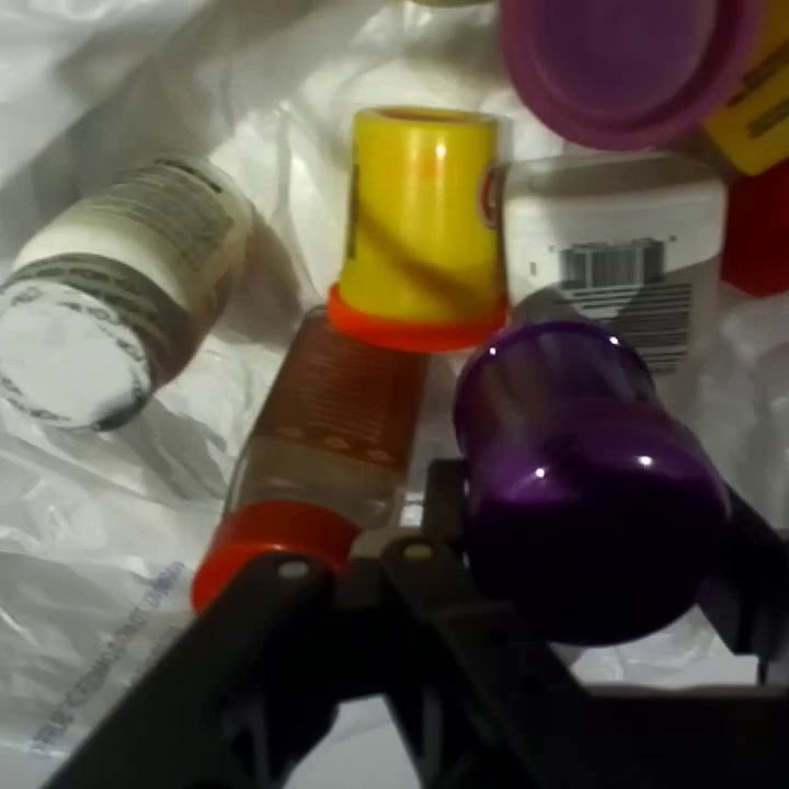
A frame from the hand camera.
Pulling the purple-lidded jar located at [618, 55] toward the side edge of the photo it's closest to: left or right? right
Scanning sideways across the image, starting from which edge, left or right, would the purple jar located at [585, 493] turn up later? left
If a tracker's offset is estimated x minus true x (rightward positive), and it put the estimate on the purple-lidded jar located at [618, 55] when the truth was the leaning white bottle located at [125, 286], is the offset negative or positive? positive
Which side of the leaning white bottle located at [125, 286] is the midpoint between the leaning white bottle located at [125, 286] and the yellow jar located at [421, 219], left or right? right
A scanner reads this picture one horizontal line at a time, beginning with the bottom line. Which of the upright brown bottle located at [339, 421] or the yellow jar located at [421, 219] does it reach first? the upright brown bottle
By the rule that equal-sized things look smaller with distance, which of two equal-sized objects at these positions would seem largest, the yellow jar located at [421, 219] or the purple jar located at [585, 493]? the purple jar
